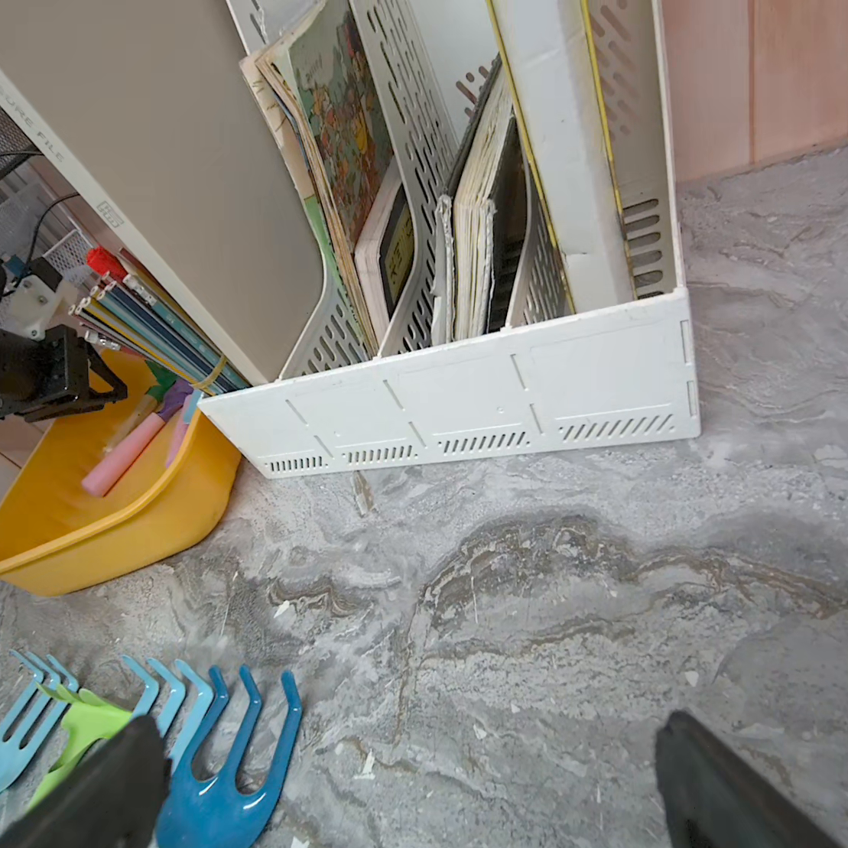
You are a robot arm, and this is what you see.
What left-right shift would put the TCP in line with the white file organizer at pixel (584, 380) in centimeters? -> 9.0cm right.
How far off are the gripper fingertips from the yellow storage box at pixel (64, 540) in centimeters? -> 40.6cm.
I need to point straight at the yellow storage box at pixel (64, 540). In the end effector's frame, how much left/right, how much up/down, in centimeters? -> 27.4cm left, 14.6cm down.
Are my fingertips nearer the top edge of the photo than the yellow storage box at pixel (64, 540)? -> No.
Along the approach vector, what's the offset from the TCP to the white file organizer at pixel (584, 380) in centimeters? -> 20.3cm.
